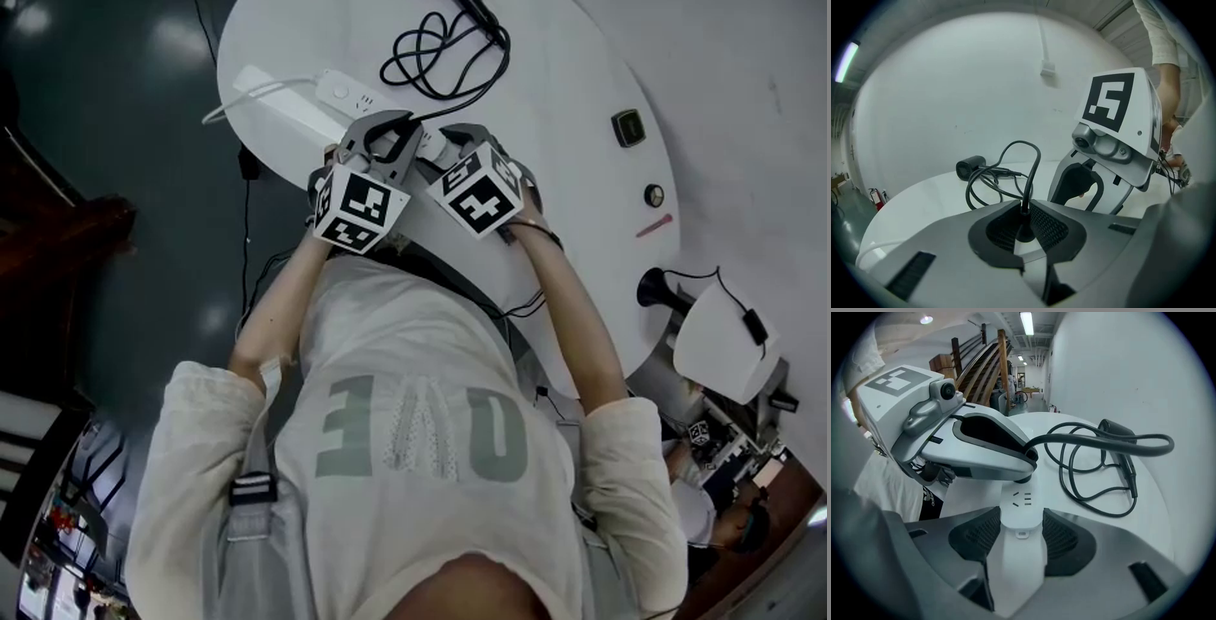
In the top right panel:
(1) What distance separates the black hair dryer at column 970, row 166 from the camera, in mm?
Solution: about 269 mm
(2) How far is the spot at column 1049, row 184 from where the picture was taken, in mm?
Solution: about 284 mm
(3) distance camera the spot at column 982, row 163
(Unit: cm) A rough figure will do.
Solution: about 33 cm
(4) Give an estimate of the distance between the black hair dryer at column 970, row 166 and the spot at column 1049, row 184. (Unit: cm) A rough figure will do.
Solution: about 26 cm
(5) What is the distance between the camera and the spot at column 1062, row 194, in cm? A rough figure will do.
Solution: about 14 cm
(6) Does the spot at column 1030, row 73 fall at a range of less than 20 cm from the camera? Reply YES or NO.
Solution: NO
